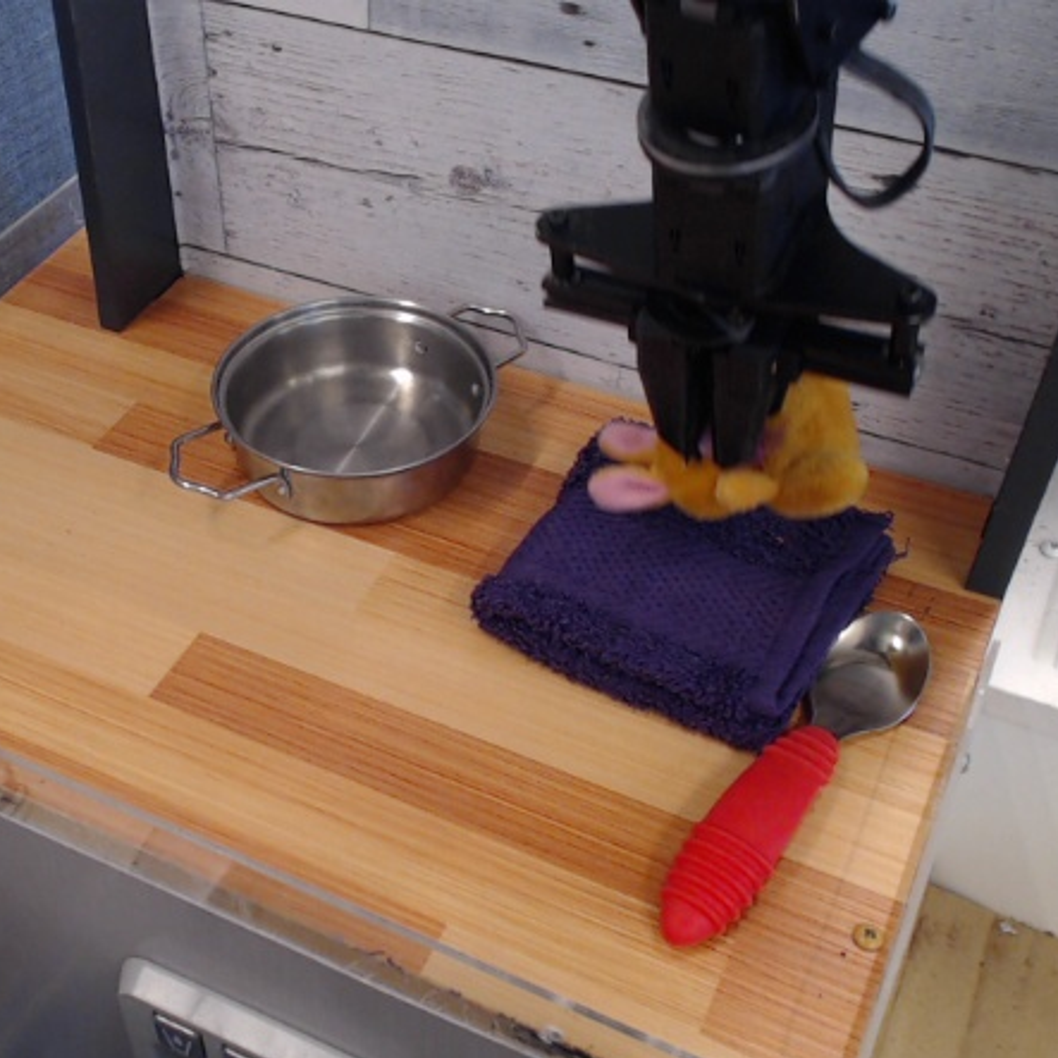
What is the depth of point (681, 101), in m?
0.32
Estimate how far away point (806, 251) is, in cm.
36.1
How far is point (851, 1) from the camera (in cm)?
30.5
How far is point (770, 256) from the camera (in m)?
0.35
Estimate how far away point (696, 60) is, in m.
0.31
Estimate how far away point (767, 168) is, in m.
0.32
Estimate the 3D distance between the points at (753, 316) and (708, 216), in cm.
4.3
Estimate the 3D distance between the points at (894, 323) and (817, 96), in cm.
5.7
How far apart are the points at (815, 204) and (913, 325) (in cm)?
4.3
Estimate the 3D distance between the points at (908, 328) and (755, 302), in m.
0.04
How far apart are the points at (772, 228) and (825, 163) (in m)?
0.04
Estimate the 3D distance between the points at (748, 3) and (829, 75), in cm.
2.9
